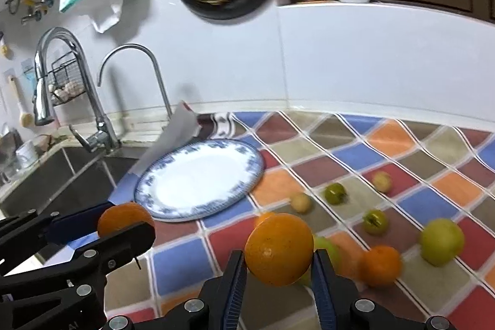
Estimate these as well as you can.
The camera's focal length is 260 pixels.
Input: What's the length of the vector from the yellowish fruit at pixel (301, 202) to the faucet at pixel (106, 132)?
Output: Looks like 58.3 cm.
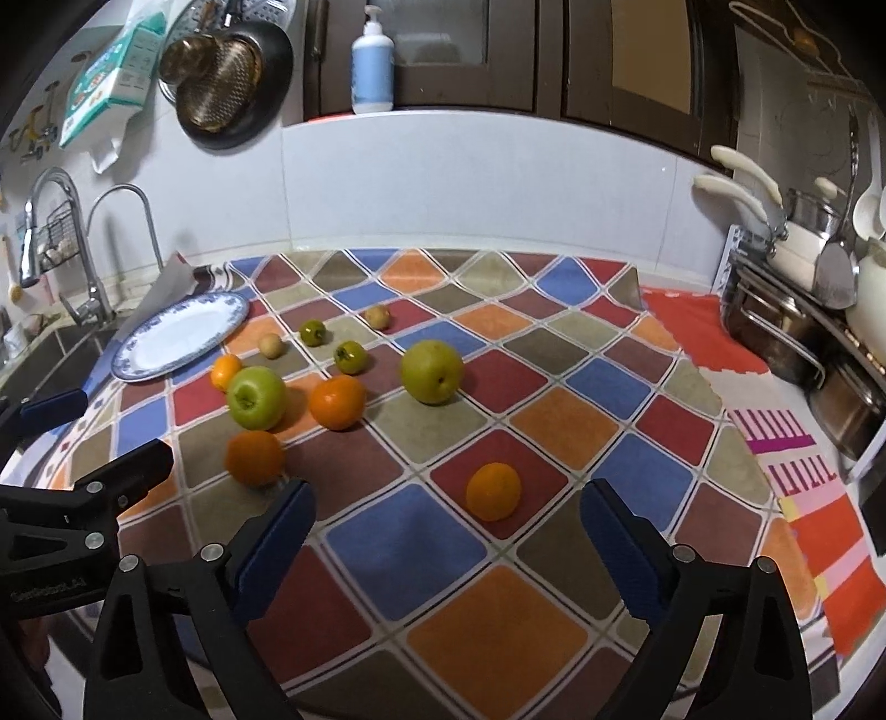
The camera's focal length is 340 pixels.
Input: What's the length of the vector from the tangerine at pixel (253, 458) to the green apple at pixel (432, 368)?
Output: Looks like 13.5 cm.
